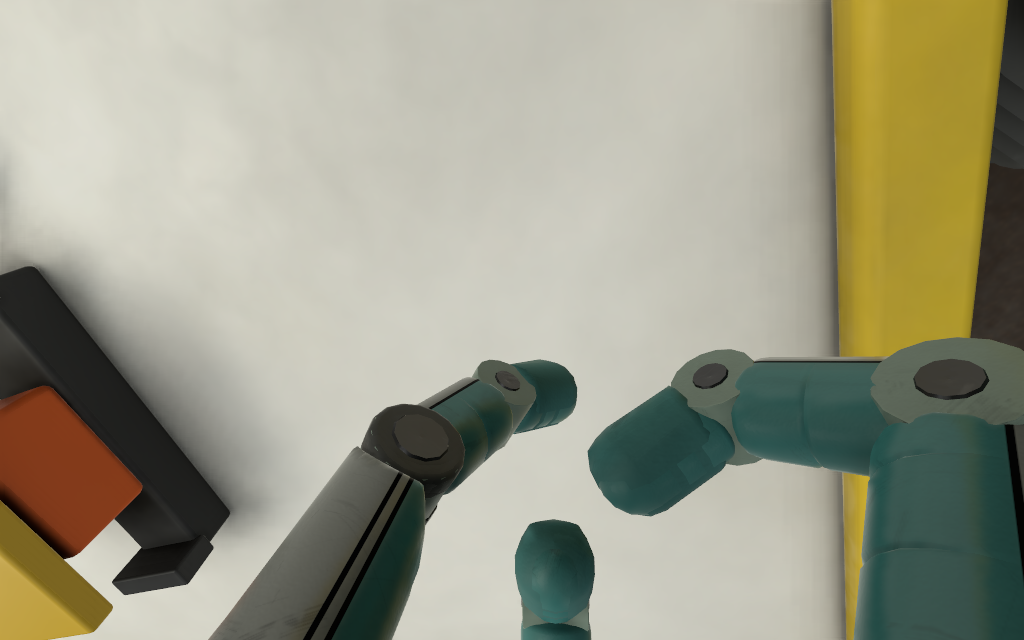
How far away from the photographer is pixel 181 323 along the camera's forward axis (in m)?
0.296

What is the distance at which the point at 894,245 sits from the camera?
218mm

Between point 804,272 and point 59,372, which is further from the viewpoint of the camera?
point 59,372

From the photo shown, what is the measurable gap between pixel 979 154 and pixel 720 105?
108 mm

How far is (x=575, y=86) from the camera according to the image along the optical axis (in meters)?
0.223

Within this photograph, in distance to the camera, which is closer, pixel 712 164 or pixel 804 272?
pixel 712 164

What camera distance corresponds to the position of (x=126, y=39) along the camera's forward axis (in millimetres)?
226

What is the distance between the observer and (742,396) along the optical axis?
0.081 metres

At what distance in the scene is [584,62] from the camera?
0.218 metres

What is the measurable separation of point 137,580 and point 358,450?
371 millimetres

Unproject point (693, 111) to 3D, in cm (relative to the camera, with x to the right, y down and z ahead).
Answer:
(8.8, -10.1, 22.5)

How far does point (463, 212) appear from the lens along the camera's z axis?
25.4cm

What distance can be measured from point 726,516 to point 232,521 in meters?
0.387

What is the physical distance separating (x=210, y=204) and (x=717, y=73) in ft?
0.897

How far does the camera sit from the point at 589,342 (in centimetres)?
28.4

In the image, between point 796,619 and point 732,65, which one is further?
point 796,619

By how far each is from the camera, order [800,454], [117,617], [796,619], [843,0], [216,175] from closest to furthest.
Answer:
[800,454], [843,0], [216,175], [796,619], [117,617]

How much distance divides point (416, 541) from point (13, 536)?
0.305 meters

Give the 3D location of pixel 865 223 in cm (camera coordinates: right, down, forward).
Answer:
(16.6, -4.5, 21.8)

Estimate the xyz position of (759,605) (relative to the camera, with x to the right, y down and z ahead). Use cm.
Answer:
(20.5, 23.6, 38.4)

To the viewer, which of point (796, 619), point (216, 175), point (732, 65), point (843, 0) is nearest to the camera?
point (843, 0)

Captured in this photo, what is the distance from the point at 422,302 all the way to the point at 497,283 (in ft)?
0.155

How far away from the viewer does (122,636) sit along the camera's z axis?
0.464 m
